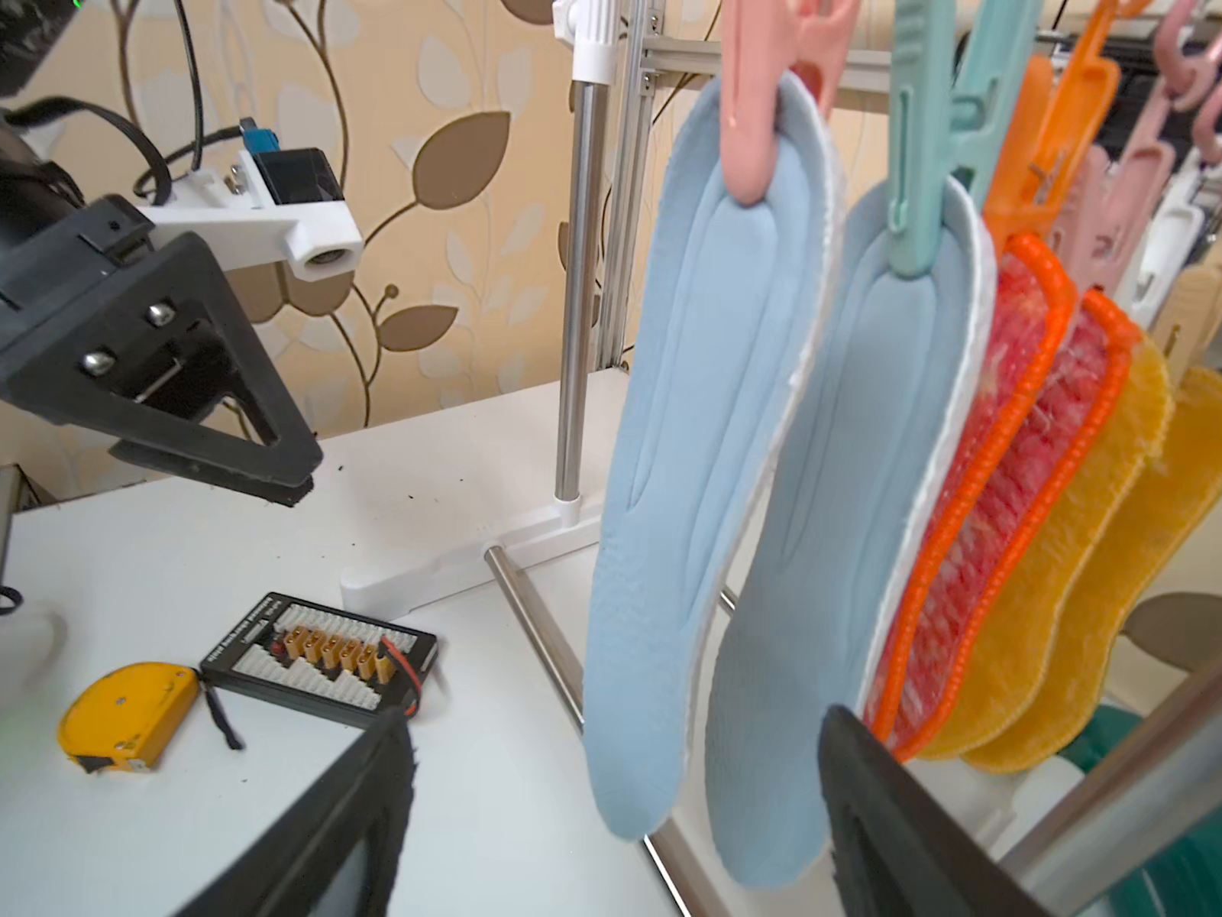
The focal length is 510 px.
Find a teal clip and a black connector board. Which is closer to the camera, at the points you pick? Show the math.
Teal clip: pixel (947, 125), depth ≈ 11.1 cm
Black connector board: pixel (265, 663), depth ≈ 36.7 cm
Comparison: 11.1 < 36.7
Closer to the camera: teal clip
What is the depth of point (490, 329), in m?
0.76
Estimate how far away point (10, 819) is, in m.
0.29
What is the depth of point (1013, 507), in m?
0.15
